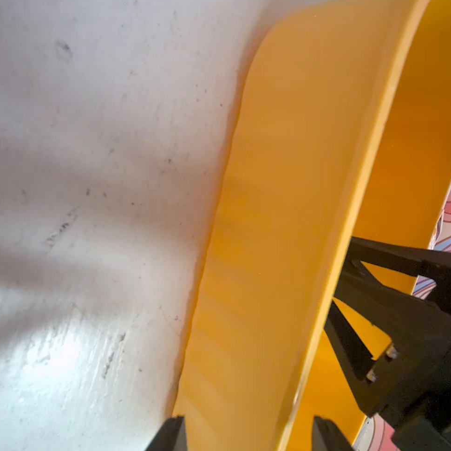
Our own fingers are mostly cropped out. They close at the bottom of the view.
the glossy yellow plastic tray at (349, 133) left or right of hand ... Right
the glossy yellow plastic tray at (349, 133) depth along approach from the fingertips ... 33 mm
